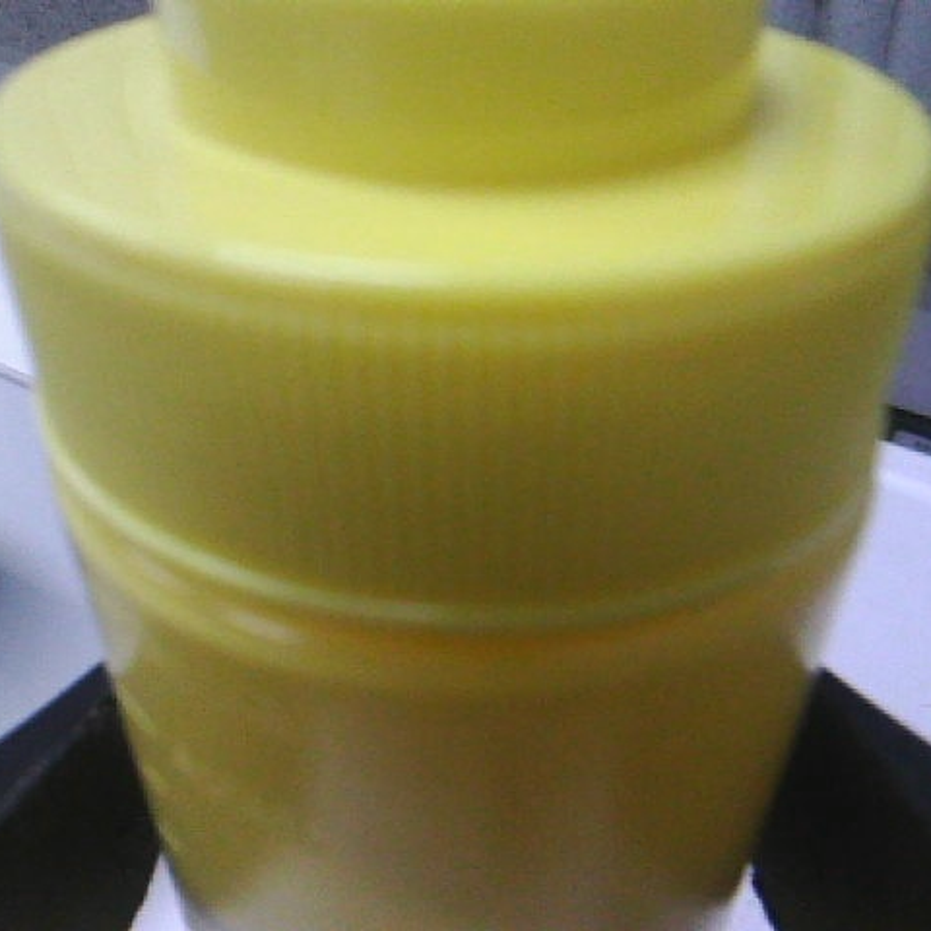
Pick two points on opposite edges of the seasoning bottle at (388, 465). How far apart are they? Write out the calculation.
Actual size ~ 15.1 cm
Edges: (53, 465), (871, 465)
Size in the image = 871 - 53 = 818 px
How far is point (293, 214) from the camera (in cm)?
13.8
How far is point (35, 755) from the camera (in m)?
0.085
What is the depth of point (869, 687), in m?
0.230
